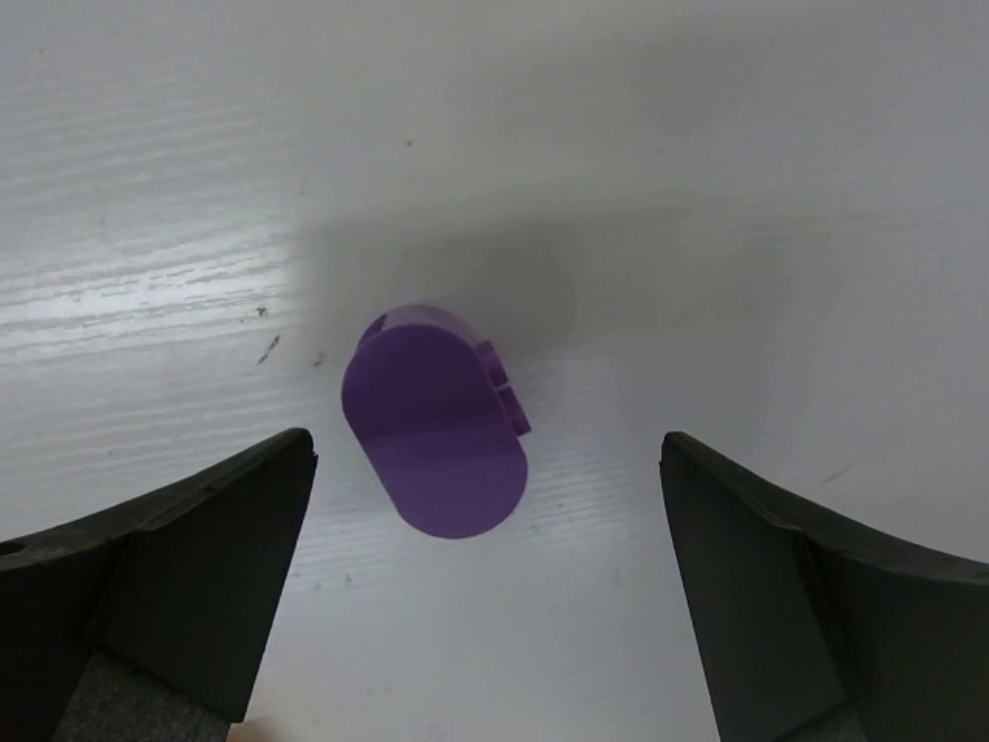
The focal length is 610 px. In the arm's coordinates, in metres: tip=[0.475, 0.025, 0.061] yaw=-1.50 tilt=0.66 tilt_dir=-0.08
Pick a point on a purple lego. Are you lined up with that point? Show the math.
Purple lego: at (435, 413)
Going straight down, the gripper lands at: (481, 432)
Offset right in the image ≈ -0.012 m
Offset up in the image ≈ 0.005 m
Image right, in the arm's axes = (cos(yaw), sin(yaw)) = (cos(-1.50), sin(-1.50)) = (0.071, -0.997)
Image up, in the arm's axes = (-sin(yaw), cos(yaw)) = (0.997, 0.071)
Move = offset right · image right + offset up · image up = -0.012 · (0.071, -0.997) + 0.005 · (0.997, 0.071) = (0.004, 0.012) m
Target = tip + move = (0.475, 0.025) + (0.004, 0.012) = (0.479, 0.037) m
Distance to move = √(0.004² + 0.012²) = 0.013 m
Lined up (within 0.02 m)? 0.013 < 0.02, so yes
